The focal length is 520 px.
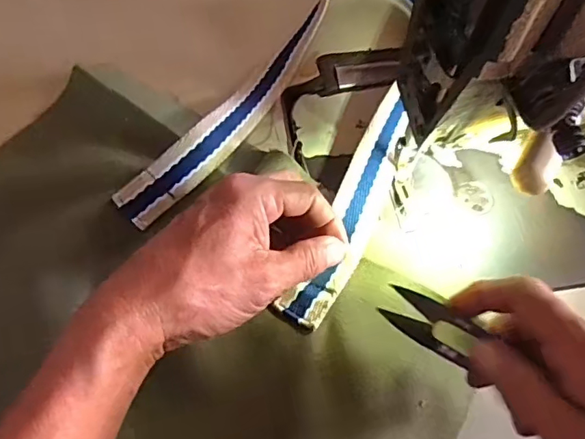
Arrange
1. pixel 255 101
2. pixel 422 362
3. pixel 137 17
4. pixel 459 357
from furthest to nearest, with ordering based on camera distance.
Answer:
pixel 137 17 → pixel 255 101 → pixel 422 362 → pixel 459 357

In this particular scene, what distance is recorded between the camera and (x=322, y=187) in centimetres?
34.9

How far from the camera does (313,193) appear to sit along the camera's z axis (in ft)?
0.907

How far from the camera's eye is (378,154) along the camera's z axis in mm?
349

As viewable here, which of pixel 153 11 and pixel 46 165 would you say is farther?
pixel 153 11

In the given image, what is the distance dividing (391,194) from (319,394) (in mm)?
139

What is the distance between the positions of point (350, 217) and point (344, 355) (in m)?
0.085

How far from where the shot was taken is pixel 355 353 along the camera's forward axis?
289 mm

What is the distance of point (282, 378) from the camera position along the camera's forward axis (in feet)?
0.919

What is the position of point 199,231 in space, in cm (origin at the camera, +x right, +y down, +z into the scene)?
(-4.2, 0.5, 23.8)

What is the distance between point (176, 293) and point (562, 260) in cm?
25.5

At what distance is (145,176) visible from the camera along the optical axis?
335 mm

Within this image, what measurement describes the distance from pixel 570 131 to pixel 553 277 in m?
0.146

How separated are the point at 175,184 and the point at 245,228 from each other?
10.6cm

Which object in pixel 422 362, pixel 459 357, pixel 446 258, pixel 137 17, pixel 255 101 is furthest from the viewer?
pixel 137 17

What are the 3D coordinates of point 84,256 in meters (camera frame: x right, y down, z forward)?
(-0.129, 0.023, 0.323)

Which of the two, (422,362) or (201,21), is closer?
(422,362)

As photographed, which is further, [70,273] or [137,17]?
[137,17]

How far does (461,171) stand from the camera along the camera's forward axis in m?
0.364

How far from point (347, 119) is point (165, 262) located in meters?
0.200

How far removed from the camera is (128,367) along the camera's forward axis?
0.228 meters

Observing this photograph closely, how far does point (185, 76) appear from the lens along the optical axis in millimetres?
393

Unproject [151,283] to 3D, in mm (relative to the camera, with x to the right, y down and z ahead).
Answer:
(-61, 28, 224)
